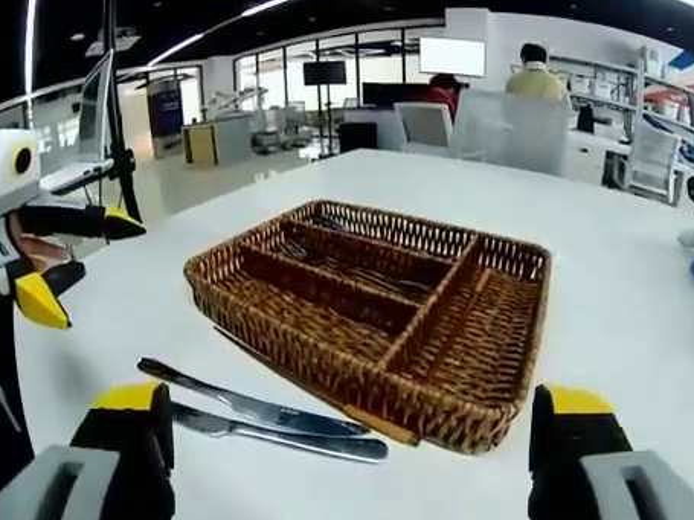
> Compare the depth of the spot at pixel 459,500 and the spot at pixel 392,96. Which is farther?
the spot at pixel 392,96
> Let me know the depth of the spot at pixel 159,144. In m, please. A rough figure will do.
approx. 5.0 metres
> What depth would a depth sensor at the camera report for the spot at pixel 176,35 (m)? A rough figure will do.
approx. 4.0 metres
